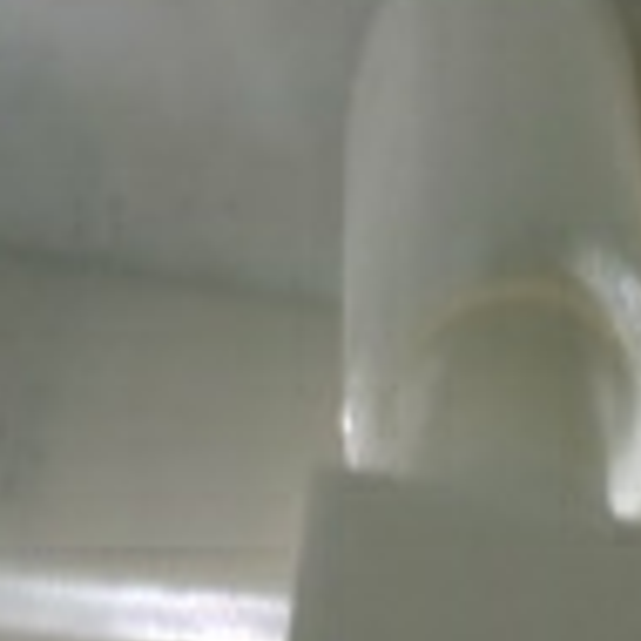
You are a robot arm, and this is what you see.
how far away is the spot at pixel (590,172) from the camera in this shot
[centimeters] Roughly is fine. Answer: 10 centimeters.
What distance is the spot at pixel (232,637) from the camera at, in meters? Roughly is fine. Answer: 0.12 meters.
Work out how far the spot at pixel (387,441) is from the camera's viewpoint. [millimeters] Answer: 98 millimeters.
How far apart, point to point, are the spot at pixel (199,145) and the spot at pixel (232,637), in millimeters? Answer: 31 millimeters.
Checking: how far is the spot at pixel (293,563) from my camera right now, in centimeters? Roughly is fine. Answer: 12 centimeters.
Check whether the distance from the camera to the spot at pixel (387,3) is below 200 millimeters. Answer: Yes.
